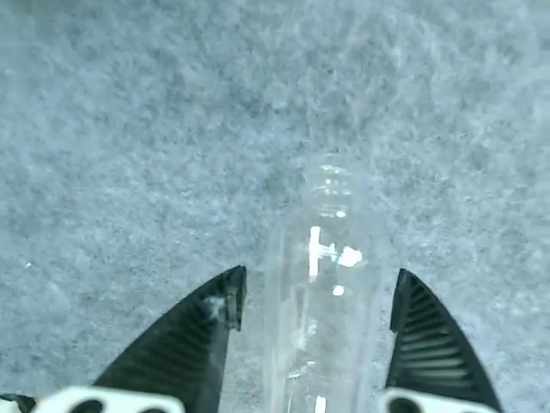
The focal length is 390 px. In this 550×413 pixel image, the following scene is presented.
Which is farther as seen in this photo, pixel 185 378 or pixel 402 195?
pixel 402 195

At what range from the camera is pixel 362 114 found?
132mm

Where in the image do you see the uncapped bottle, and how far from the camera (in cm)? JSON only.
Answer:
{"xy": [325, 249], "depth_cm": 14.6}

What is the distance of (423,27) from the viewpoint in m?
0.121

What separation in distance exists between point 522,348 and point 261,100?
155 millimetres

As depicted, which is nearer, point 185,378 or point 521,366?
point 185,378

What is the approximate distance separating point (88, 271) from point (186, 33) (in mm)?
104

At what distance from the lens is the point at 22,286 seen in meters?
0.167

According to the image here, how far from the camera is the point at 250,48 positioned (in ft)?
0.411

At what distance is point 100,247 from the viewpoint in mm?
158

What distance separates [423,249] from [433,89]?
0.061 metres

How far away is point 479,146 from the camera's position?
5.32 inches

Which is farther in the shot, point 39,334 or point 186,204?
point 39,334

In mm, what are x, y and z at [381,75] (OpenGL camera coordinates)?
(32, 43, -127)

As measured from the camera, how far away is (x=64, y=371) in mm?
183

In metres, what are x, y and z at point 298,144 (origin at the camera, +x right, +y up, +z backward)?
(0.005, 0.022, -0.137)

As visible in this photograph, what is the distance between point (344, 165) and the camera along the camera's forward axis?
14.0 centimetres

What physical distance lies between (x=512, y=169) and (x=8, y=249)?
0.198 m
